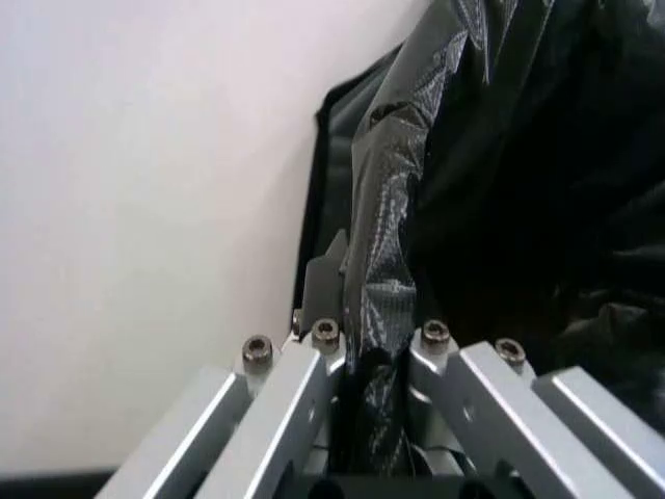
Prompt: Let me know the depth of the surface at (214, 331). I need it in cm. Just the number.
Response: 45.2

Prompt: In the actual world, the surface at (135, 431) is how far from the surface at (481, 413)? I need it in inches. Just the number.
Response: 20.2

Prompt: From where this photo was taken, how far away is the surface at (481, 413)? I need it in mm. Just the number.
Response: 73

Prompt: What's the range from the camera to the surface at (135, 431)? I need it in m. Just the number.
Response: 0.458

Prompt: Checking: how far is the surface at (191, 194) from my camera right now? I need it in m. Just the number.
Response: 0.398

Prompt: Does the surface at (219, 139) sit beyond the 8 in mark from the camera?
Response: Yep

